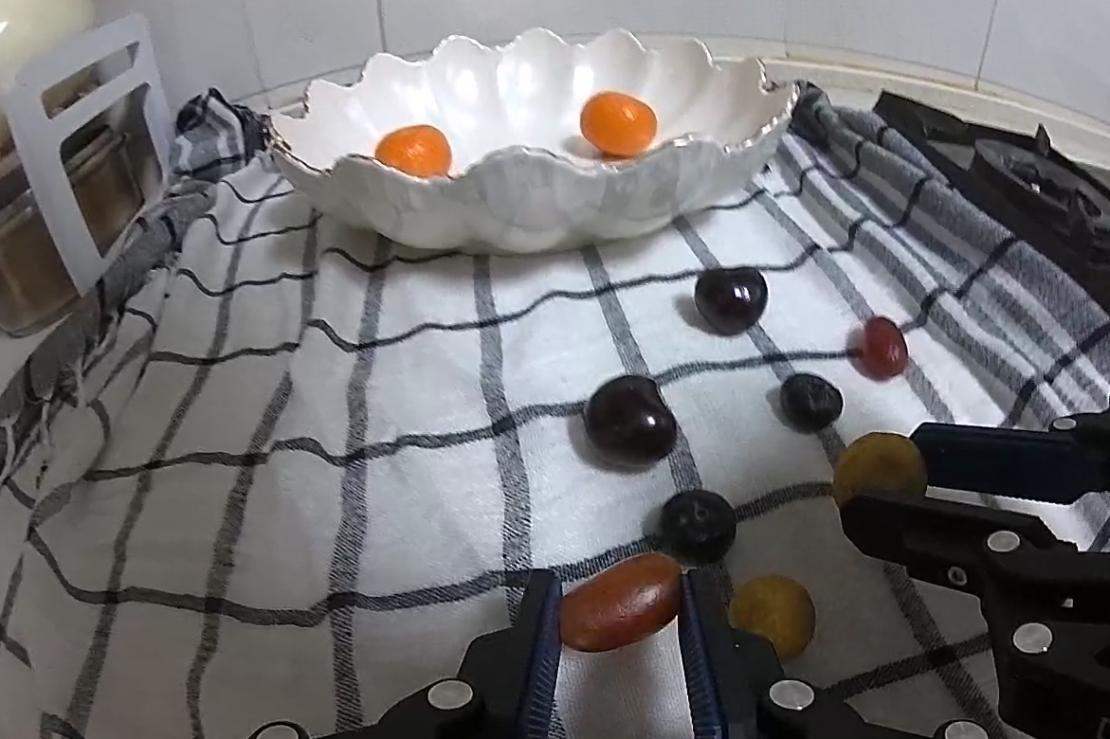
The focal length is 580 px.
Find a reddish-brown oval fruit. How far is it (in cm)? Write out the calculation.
Position in the image: (617, 607)
Edge pixels: (604, 571), (639, 640)
Size in the image = sqrt((639 - 604)**2 + (640 - 571)**2) = 77 px
Physical size ~ 1.6 cm
Distance from the camera = focal length * physical size / size in the image = 580 * 1.6 / 77 = 12.1 cm
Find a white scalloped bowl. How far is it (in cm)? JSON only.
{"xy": [528, 185], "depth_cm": 19.0}
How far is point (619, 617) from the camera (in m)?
0.115
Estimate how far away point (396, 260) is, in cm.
25.9
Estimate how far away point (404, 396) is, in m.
0.200
